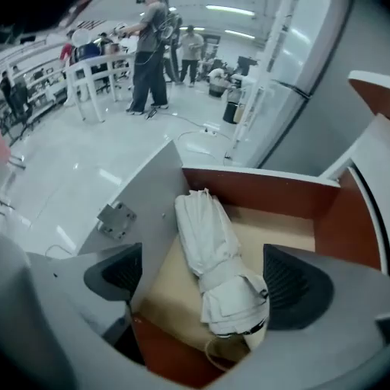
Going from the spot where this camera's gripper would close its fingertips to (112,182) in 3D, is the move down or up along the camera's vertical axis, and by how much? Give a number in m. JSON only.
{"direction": "up", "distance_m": 0.134}

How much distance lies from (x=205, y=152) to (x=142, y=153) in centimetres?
57.6

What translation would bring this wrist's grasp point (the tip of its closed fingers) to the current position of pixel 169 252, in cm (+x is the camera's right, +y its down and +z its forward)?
(-5.8, 8.6, 14.4)

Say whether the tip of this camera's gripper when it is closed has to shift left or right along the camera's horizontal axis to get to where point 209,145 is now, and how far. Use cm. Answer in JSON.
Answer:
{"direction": "right", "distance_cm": 14.6}

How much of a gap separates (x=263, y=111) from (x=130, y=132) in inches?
50.85

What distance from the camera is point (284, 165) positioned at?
34.3 centimetres

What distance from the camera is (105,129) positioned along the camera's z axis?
1.083 m

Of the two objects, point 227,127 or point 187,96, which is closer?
point 227,127

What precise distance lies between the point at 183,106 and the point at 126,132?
1.101m

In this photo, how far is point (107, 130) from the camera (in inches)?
42.49

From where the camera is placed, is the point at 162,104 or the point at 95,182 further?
the point at 162,104

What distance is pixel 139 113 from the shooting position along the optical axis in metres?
1.327

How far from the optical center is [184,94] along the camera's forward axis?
2.011 m

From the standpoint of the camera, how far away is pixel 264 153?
0.346 m

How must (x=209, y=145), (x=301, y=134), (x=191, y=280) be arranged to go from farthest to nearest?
1. (x=209, y=145)
2. (x=301, y=134)
3. (x=191, y=280)

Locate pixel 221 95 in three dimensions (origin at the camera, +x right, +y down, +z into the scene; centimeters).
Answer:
(61.1, -239.1, 218.9)

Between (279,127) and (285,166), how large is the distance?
153 mm

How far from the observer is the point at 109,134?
41.06 inches

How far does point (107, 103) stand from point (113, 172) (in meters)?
2.061

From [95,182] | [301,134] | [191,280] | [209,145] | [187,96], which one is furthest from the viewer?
[187,96]

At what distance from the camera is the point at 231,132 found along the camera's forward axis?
4.286ft

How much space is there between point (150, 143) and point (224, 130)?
36.56 inches

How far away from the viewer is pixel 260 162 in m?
0.379

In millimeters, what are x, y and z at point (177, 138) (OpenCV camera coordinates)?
(-183, -584, 1125)

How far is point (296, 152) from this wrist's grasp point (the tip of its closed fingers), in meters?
0.423

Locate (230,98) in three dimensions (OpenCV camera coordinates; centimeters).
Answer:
(79.3, -222.5, 207.6)

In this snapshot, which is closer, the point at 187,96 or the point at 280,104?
the point at 280,104
